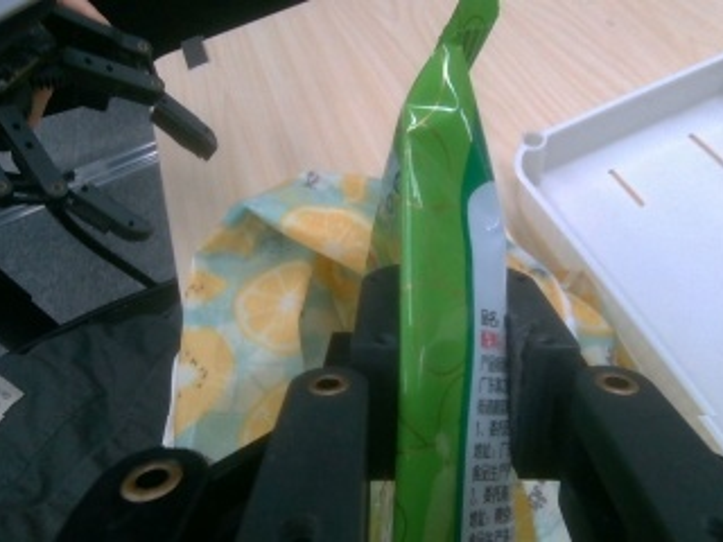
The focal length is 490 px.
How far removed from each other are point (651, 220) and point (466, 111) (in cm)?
27.4

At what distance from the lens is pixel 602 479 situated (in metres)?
0.06

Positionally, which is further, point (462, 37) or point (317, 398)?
point (462, 37)

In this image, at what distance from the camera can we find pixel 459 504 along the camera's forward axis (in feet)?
0.24

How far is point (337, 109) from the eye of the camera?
410 mm

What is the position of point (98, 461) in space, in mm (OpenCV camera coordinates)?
(-174, 127, 338)

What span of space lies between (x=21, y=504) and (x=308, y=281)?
0.25 m

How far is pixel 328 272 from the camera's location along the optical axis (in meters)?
0.26

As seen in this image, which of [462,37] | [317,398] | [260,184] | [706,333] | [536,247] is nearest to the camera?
[317,398]

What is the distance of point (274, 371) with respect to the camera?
0.23 metres

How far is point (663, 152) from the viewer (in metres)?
0.32

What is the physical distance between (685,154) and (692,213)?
48 mm

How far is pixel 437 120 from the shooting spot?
82 mm

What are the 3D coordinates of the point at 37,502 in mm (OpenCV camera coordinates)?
(-204, 147, 324)

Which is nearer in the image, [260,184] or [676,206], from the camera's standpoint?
[676,206]

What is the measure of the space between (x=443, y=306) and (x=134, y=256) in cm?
126.9

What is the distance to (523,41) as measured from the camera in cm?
40.5

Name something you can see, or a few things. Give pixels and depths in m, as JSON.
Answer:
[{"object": "packet", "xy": [443, 170], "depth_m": 0.081}, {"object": "bag", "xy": [258, 294], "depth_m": 0.241}]
